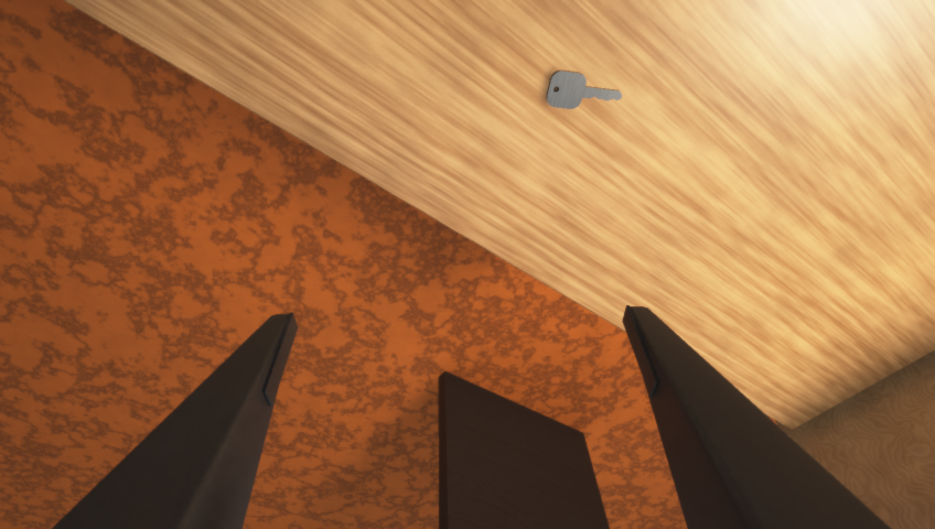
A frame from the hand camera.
<question>Need the left-right offset of the key wrt the fingertips. Reply in plain English.</question>
<answer>Just about 0.082 meters right.</answer>
<question>Which is nearer the fingertip pads, the surface at (406, 161) or the surface at (635, 237)? Reply in plain English.</question>
<answer>It's the surface at (406, 161).</answer>
<question>fingertips to the surface at (648, 236) under 0.5 meters?</question>
<answer>yes</answer>
<question>What is the forward (approach-axis) distance from the jaw tips to the key? Reply in plain English.</question>
<answer>That'd be 0.235 meters.</answer>
